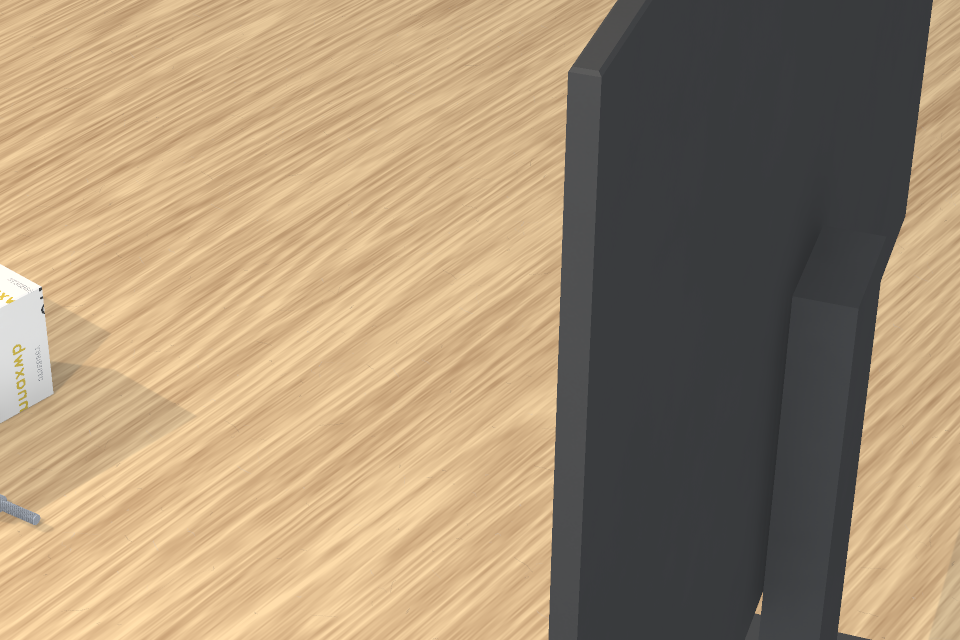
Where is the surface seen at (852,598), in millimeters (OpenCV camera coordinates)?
(185, 138, 1164)

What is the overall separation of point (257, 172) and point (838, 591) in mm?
636

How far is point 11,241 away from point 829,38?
2.367ft

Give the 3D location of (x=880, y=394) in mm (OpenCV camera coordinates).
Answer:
(224, 42, 1312)

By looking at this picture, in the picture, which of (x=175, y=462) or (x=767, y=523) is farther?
(x=175, y=462)

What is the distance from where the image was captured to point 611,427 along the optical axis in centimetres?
61.7

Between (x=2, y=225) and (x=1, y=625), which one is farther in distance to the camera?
(x=2, y=225)

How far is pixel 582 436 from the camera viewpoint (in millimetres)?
590

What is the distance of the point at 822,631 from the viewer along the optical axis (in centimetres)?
96.2

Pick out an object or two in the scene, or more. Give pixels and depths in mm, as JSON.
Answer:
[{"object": "bolt", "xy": [18, 511], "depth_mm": 1204}]

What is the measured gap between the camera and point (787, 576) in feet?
3.10

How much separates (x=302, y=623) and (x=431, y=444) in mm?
160

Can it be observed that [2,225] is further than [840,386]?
Yes

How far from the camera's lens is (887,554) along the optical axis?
119.3cm

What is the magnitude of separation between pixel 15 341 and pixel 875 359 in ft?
1.59

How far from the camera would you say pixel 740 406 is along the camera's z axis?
81.7cm

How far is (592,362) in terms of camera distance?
58.0 centimetres

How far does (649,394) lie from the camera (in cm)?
65.7
